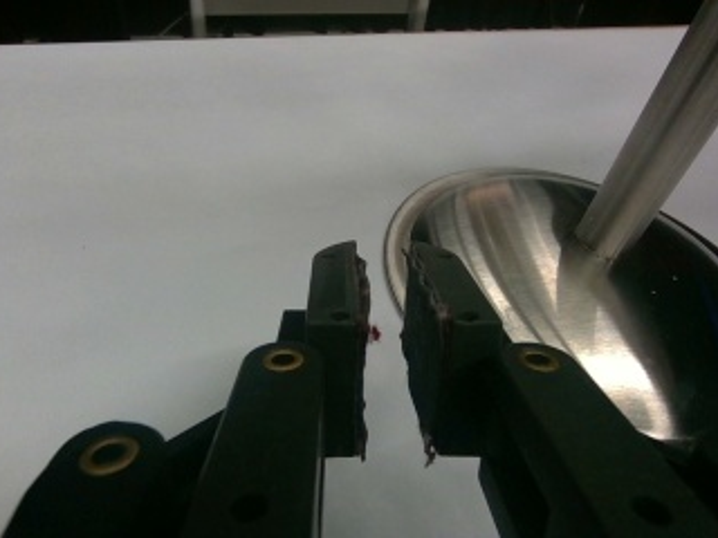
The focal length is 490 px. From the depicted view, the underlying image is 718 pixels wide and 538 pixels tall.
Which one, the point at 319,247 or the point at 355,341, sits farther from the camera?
the point at 319,247

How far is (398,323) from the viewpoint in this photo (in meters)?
0.16

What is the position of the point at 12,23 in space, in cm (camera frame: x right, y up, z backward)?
(-109.8, 77.9, -148.4)

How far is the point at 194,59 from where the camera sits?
0.962 ft

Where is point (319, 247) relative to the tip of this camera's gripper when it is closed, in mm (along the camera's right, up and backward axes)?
(-20, 10, -71)

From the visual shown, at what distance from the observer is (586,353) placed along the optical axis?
0.16m

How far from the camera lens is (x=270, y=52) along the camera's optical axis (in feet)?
1.03

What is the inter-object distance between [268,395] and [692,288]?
0.18m

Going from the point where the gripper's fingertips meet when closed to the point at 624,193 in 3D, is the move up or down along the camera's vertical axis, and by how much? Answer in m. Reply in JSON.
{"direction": "up", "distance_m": 0.026}

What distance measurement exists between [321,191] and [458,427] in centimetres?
14.5

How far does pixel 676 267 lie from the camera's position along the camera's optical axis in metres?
0.19

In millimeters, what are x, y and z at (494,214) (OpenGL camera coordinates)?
(55, 23, -203)

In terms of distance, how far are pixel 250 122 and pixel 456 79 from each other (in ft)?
0.48

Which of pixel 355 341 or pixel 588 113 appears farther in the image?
pixel 588 113

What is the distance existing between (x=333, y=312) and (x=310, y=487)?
3.2 centimetres

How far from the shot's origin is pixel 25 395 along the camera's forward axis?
0.12m

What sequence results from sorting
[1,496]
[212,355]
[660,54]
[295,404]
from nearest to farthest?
1. [295,404]
2. [1,496]
3. [212,355]
4. [660,54]

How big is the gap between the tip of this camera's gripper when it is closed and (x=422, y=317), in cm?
2.8

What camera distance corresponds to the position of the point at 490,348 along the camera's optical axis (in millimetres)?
75

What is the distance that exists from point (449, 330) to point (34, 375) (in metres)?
0.12

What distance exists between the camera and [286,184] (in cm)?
20.9

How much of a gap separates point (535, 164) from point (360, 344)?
0.20m

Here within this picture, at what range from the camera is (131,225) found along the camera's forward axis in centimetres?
17.8

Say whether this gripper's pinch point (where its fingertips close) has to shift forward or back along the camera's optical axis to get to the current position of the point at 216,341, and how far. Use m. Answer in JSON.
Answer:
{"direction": "forward", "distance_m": 0.033}

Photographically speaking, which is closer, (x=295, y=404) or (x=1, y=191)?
(x=295, y=404)

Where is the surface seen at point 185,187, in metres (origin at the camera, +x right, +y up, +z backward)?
(-0.072, 0.034, -0.199)

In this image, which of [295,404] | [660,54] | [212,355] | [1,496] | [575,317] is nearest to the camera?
[295,404]
